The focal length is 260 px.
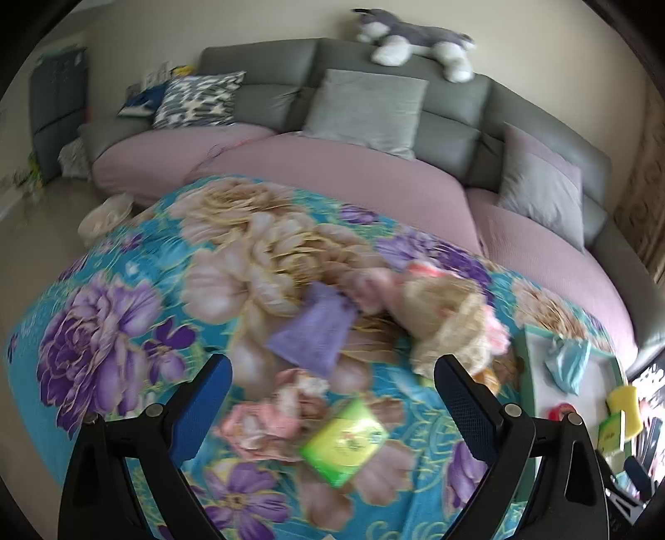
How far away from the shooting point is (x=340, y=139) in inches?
29.02

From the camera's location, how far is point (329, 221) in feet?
1.315

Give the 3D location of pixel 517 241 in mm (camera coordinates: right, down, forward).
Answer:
(464, -111, 509)

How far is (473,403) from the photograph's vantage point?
0.242 ft

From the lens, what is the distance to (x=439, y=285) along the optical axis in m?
0.248

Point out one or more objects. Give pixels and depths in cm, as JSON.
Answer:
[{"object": "green tissue pack", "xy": [344, 440], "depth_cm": 16.1}]

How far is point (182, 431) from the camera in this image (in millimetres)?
60

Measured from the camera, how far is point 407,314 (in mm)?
235

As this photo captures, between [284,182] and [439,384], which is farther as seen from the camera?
[284,182]

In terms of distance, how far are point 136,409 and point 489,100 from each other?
4.443 feet

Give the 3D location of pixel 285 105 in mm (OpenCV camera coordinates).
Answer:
(-203, -797, 907)

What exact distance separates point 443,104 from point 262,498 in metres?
1.185

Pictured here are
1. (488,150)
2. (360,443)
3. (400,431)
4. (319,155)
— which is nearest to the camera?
(360,443)

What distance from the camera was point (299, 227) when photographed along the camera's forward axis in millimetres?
371

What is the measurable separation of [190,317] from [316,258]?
17.5cm

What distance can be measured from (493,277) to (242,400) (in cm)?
41.0

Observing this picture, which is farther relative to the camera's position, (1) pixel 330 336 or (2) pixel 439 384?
(1) pixel 330 336

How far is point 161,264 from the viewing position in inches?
11.06
